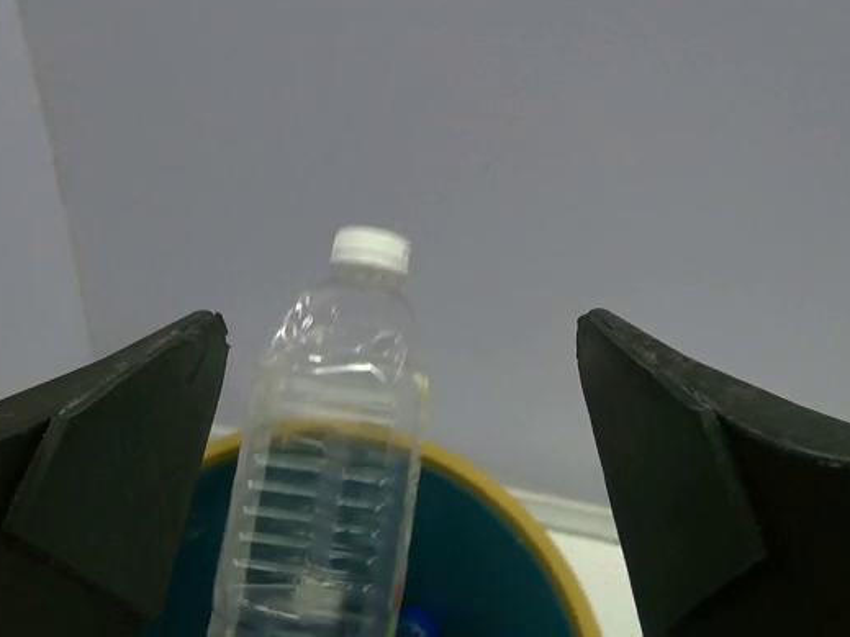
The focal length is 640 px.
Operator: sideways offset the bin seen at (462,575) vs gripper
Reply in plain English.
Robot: I'd say 2.6 cm right.
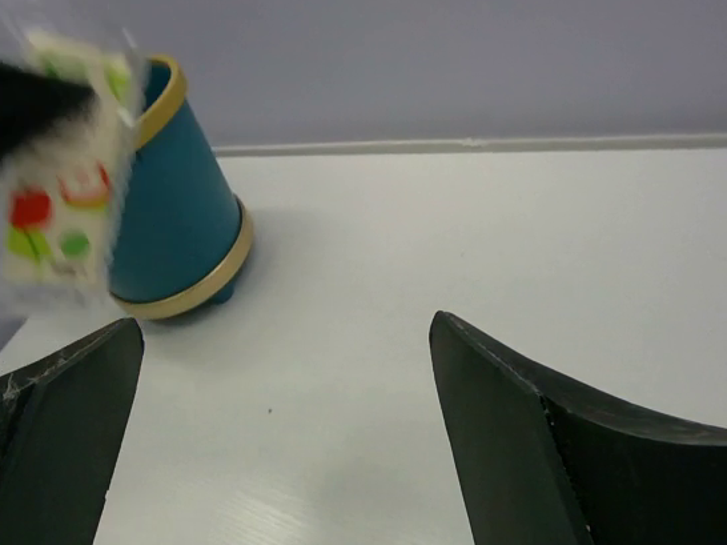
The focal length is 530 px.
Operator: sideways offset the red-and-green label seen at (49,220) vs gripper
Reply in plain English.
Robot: I'd say 13.7 cm left.
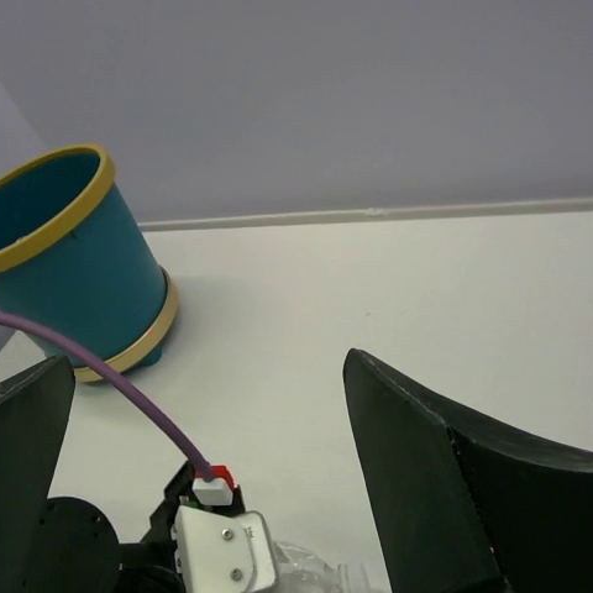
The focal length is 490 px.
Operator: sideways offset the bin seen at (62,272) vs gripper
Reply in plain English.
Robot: I'd say 17.9 cm left.
